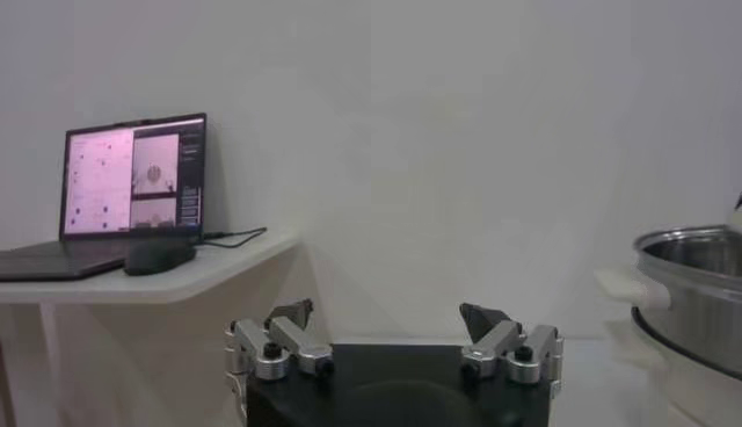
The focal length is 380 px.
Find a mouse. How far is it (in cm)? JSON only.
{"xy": [155, 257], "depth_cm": 51.1}
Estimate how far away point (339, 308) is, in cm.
74.8
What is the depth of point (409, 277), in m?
0.709
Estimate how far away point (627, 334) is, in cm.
37.5
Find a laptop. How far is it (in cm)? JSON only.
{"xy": [132, 178], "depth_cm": 79.1}
